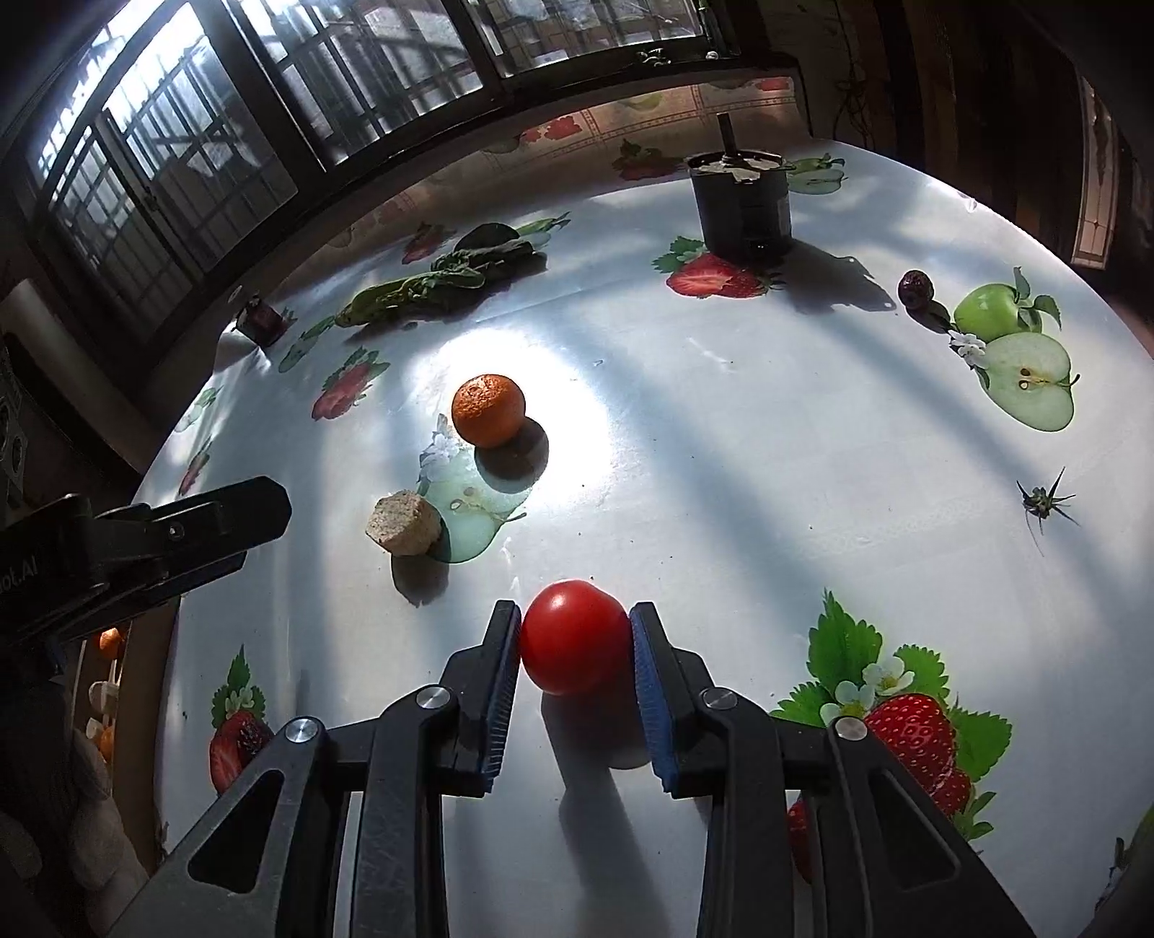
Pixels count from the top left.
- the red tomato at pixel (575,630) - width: 0.03 m.
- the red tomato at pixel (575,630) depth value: 0.11 m.
